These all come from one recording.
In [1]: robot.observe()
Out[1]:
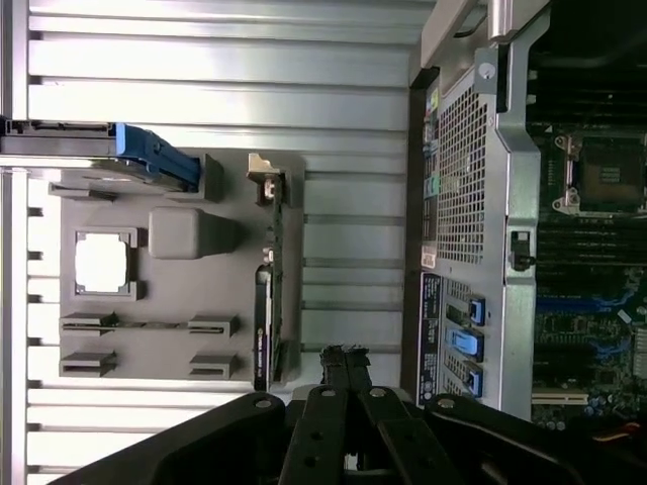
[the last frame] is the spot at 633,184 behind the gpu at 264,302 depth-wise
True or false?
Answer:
true
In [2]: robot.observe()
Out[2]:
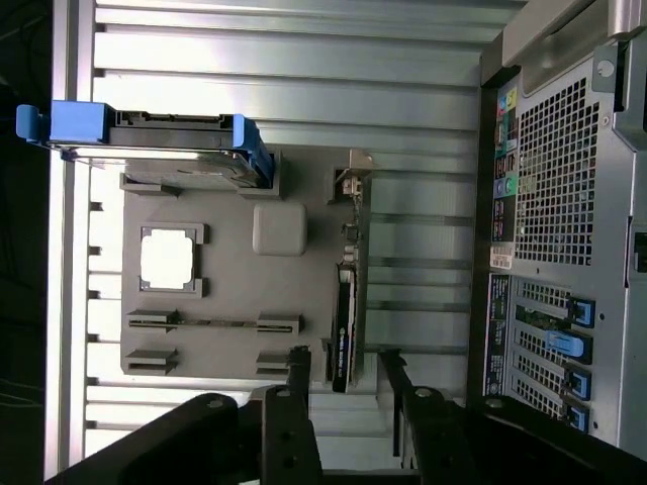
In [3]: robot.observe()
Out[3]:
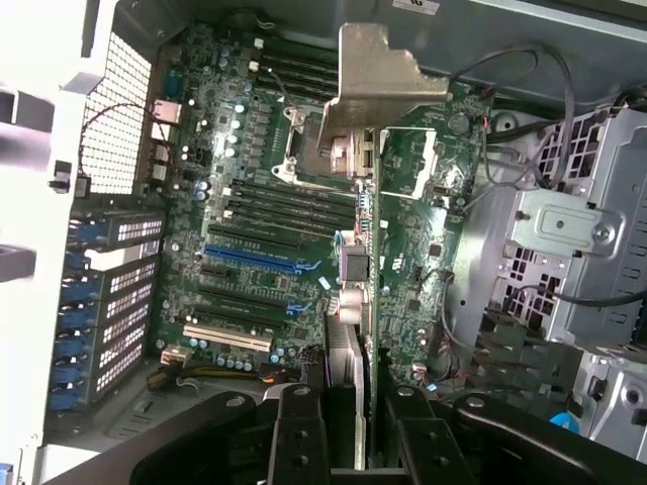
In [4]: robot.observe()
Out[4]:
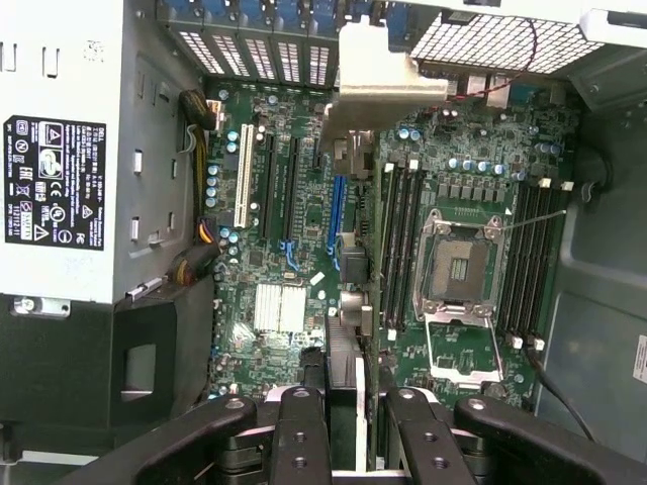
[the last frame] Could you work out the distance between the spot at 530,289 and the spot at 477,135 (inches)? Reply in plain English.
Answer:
Looks like 5.9 inches.
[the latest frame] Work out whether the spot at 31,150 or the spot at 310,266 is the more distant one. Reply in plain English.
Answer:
That would be the spot at 310,266.
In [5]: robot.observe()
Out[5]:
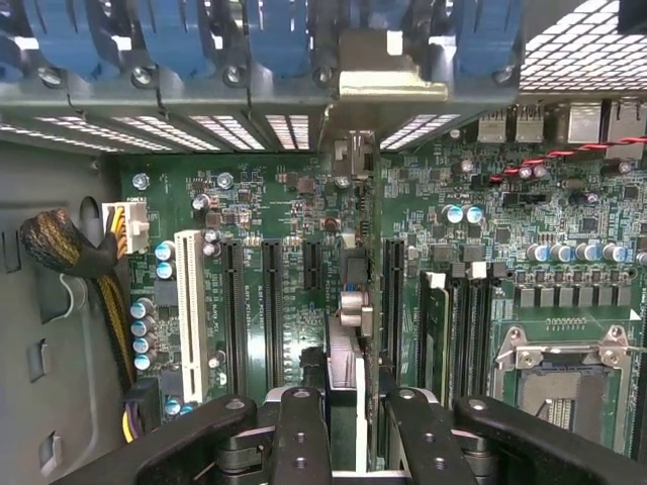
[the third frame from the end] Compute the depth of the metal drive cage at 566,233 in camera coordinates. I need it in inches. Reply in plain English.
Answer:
About 12.4 inches.
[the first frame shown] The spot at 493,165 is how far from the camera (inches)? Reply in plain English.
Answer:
Roughly 8.4 inches.
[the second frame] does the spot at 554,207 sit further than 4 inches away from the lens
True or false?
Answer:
true
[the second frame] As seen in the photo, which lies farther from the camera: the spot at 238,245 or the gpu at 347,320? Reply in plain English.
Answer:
The farther one is the spot at 238,245.
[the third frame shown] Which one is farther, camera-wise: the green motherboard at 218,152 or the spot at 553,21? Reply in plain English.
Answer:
The more distant is the green motherboard at 218,152.
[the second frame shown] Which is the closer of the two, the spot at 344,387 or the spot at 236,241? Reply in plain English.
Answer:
the spot at 344,387
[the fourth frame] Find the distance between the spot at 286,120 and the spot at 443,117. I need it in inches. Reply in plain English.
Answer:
~5.3 inches
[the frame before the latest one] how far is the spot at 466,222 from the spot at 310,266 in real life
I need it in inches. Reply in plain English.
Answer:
Straight line: 5.7 inches.
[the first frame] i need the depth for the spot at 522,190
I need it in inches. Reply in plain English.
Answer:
Around 7.8 inches.
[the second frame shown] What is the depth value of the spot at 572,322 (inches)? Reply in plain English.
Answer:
Roughly 9.1 inches from the viewpoint.
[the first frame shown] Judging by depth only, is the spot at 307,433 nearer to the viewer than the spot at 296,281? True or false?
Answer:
true
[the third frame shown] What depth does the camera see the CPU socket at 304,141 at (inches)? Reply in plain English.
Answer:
About 14.9 inches from the camera.
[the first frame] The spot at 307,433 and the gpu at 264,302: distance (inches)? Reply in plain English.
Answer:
I'd say 8.0 inches.
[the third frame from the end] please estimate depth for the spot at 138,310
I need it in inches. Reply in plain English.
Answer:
14.2 inches from the camera.
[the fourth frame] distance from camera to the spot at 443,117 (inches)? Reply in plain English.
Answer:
Maybe 13.4 inches.
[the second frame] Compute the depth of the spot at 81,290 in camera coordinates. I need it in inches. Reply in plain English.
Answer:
Maybe 14.1 inches.
